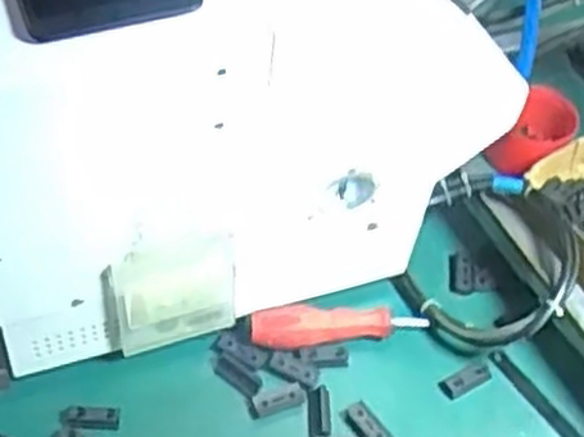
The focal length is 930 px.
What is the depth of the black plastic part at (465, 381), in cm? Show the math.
Edges: (443, 393), (489, 366)
Physical size ≈ 3.8 cm
Size in the image = √((489 - 443)² + (393 - 366)²) = 53 px
Distance from the camera = focal length · physical size / size in the image = 930 · 3.8 / 53 = 66.7 cm
